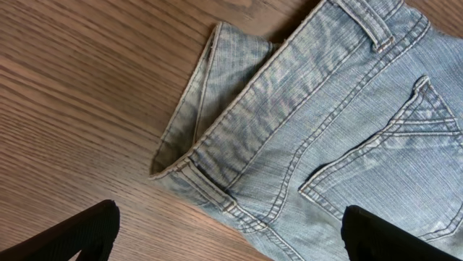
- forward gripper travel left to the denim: 4.5 in
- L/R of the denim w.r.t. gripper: right
